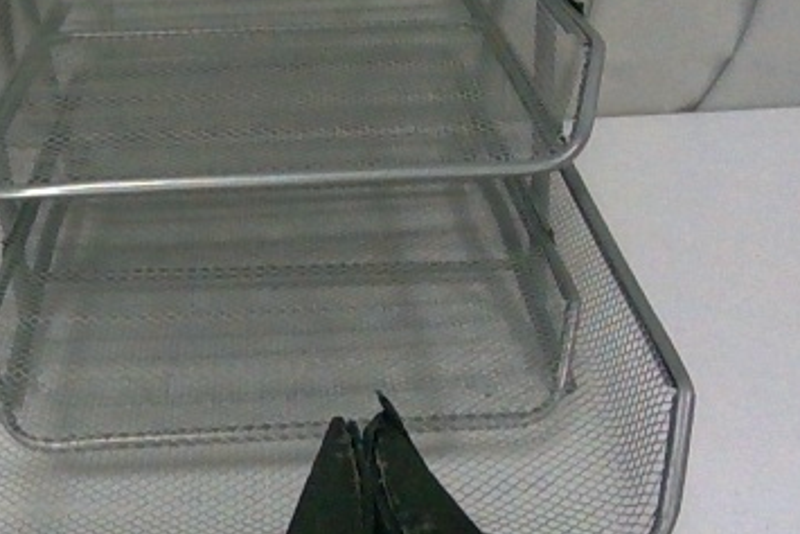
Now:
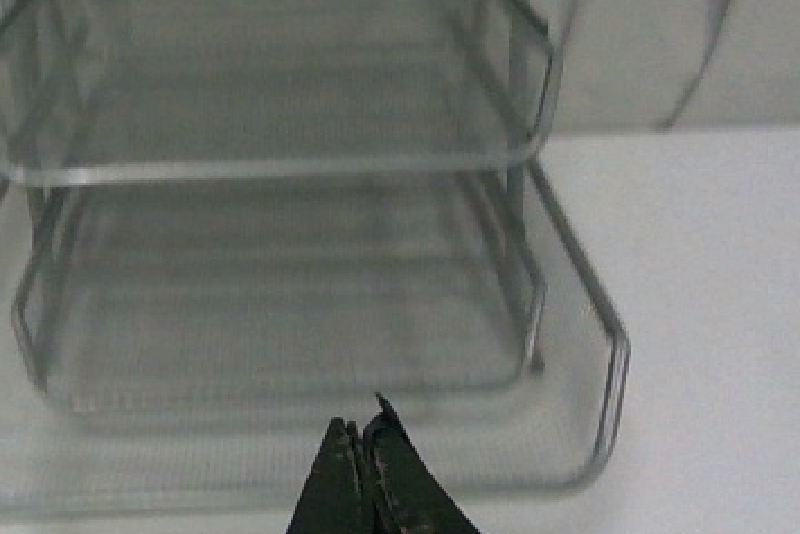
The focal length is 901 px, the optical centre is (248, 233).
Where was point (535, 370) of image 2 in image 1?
[569, 392]
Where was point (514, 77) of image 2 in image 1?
[541, 61]
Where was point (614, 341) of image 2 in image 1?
[675, 386]
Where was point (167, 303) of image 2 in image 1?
[156, 314]
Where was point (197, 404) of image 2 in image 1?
[189, 433]
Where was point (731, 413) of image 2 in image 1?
[786, 438]
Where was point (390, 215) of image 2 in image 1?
[400, 210]
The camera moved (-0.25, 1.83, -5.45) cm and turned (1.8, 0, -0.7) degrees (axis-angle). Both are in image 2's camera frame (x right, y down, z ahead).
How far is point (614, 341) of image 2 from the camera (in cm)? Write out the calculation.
Same point in image 1: (675, 386)
Lens distortion: small
Corrected for the turn = (675, 386) rotated by (-1.8, 0, 0.7) degrees = (675, 421)
Parallax in y = 421 - 341 = 80 px
Pixels from centre = 421 - 233 = 188 px
Depth = (focal length * move down - pixels from centre * move ahead) / parallax = (901 * 1.83 - 188 * (-5.45)) / 80 = (1648.83 - (-1024.6)) / 80 = 2673.43 / 80 = 33.4 cm
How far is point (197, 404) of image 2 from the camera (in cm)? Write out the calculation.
Same point in image 1: (189, 433)
Lens distortion: small
Corrected for the turn = (189, 433) rotated by (-1.8, 0, 0.7) degrees = (186, 462)
Parallax in y = 462 - 404 = 58 px
Pixels from centre = 462 - 233 = 229 px
Depth = (focal length * move down - pixels from centre * move ahead) / parallax = (901 * 1.83 - 229 * (-5.45)) / 58 = (1648.83 - (-1248.05)) / 58 = 2896.88 / 58 = 49.9 cm
